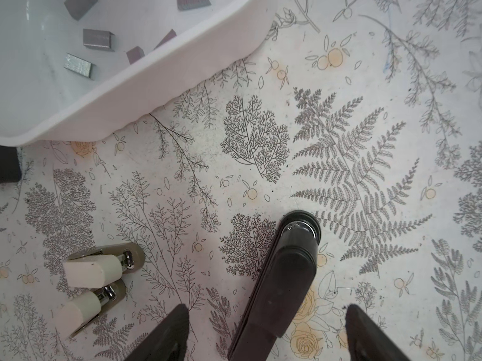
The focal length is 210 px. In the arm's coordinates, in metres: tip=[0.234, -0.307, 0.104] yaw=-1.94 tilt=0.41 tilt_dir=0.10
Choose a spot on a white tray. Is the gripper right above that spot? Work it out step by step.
White tray: at (39, 101)
Where the gripper would land: (277, 281)
Error right in the image ≈ -0.217 m
Error up in the image ≈ 0.121 m
Image right, in the arm's axes = (cos(yaw), sin(yaw)) = (cos(-1.94), sin(-1.94)) = (-0.361, -0.933)
Image up, in the arm's axes = (-sin(yaw), cos(yaw)) = (0.933, -0.361)
Move = error right * image right + error up * image up = -0.217 * (-0.361, -0.933) + 0.121 * (0.933, -0.361) = (0.191, 0.159) m
New position = tip + move = (0.234, -0.307) + (0.191, 0.159) = (0.425, -0.148) m
Length of the move = sqrt(0.191^2 + 0.159^2) = 0.249 m
Lined up (within 0.02 m)? 0.249 >= 0.02, so no
